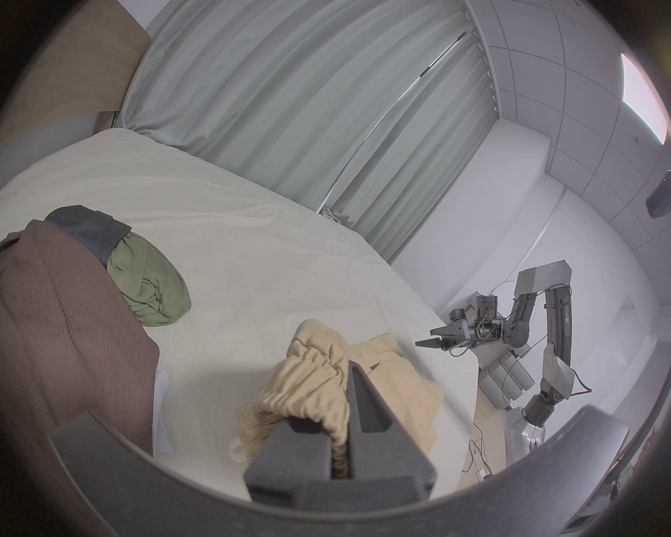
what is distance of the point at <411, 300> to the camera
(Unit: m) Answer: Maybe 0.959 m.
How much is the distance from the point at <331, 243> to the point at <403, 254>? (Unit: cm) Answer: About 162.9 cm.
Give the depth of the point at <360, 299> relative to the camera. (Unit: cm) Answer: Around 56.7 cm.
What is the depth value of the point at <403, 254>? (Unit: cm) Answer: Estimated at 224.9 cm.
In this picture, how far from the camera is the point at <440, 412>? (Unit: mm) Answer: It's 329 mm away.
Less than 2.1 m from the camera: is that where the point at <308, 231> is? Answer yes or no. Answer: Yes
